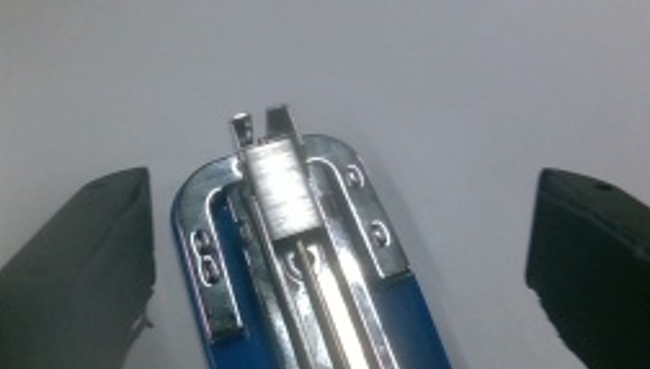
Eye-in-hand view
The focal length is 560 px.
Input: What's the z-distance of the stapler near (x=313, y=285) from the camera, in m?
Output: The stapler near (x=313, y=285) sits about 0.124 m away.
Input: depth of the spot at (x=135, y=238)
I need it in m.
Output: Estimated at 0.084 m.
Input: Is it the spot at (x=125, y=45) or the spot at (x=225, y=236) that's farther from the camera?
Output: Looks like the spot at (x=125, y=45).
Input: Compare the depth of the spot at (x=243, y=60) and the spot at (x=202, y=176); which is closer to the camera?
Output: The spot at (x=202, y=176) is closer.
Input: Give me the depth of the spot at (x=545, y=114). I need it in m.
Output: The depth is 0.183 m.
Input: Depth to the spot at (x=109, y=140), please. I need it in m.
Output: The spot at (x=109, y=140) sits about 0.172 m away.
